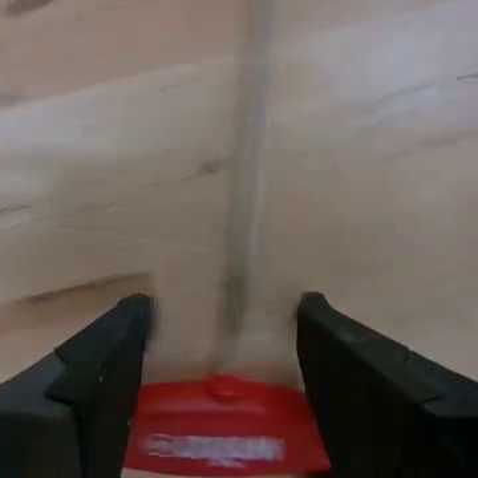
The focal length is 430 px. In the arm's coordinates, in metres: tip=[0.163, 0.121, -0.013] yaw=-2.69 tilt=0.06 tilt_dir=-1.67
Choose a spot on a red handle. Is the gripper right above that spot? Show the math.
Red handle: pixel (221, 424)
Where the gripper would land: (223, 317)
Offset right in the picture ≈ -0.002 m
Offset up in the picture ≈ -0.021 m
Picture right, in the arm's axes = (cos(yaw), sin(yaw)) = (cos(-2.69), sin(-2.69)) = (-0.900, -0.436)
Picture up, in the arm's axes = (-sin(yaw), cos(yaw)) = (0.436, -0.900)
Move = offset right * picture right + offset up * picture up = -0.002 * (-0.900, -0.436) + (-0.021) * (0.436, -0.900) = (-0.007, 0.020) m
Goal = tip + move = (0.163, 0.121) + (-0.007, 0.020) = (0.156, 0.141) m
Distance to move = sqrt((-0.007)^2 + 0.020^2) = 0.021 m
Lined up (within 0.02 m)? 0.021 >= 0.02, so no
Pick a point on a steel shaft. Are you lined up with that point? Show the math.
Steel shaft: pixel (243, 199)
Where the gripper would land: (223, 317)
Offset right in the picture ≈ 0.003 m
Offset up in the picture ≈ 0.032 m
Picture right, in the arm's axes = (cos(yaw), sin(yaw)) = (cos(-2.69), sin(-2.69)) = (-0.900, -0.436)
Picture up, in the arm's axes = (-sin(yaw), cos(yaw)) = (0.436, -0.900)
Move = offset right * picture right + offset up * picture up = 0.003 * (-0.900, -0.436) + 0.032 * (0.436, -0.900) = (0.011, -0.030) m
Goal = tip + move = (0.163, 0.121) + (0.011, -0.030) = (0.174, 0.091) m
Distance to move = sqrt(0.011^2 + (-0.030)^2) = 0.032 m
Lined up (within 0.02 m)? 0.032 >= 0.02, so no
